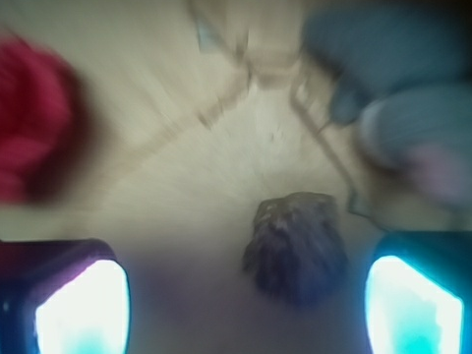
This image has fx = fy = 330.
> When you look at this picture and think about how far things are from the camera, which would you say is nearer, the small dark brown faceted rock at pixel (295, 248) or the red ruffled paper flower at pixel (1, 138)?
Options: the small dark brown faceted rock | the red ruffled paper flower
the red ruffled paper flower
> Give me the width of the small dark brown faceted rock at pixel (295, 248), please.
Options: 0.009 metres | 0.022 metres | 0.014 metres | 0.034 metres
0.034 metres
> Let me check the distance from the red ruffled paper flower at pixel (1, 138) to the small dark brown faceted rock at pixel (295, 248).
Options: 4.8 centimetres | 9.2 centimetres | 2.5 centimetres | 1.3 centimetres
9.2 centimetres
